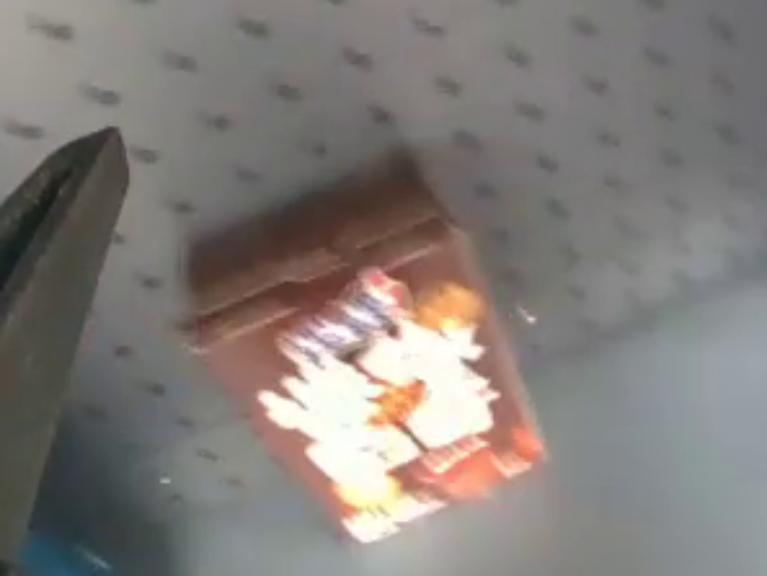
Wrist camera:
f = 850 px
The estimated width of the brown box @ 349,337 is 9cm.
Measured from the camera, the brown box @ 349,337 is 27cm away.
